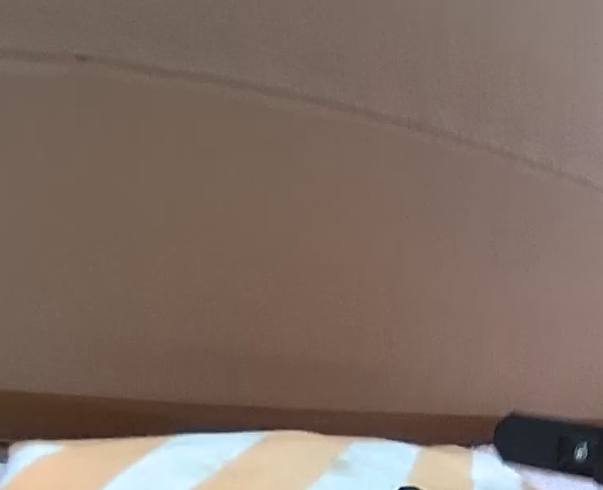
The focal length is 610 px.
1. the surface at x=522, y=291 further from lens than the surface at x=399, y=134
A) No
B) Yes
B)
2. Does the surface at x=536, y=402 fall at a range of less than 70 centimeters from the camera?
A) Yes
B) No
A)
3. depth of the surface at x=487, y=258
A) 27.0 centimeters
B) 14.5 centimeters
A)
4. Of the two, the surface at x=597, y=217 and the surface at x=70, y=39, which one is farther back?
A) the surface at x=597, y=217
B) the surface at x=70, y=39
A)
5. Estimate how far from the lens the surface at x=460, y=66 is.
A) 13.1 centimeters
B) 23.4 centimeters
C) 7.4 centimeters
B)
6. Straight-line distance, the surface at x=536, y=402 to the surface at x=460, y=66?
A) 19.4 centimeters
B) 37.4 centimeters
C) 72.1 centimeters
A)
